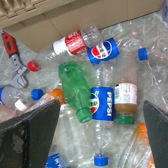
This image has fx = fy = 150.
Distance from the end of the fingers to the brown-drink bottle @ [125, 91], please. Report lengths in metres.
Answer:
0.20 m
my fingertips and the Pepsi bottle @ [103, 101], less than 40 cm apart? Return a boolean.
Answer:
true
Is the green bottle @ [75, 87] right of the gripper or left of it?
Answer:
left
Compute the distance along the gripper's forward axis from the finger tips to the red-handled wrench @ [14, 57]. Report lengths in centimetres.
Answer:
28 cm
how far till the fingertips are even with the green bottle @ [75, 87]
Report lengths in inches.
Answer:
5 in
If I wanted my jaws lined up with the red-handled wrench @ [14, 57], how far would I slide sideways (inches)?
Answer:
11 in left
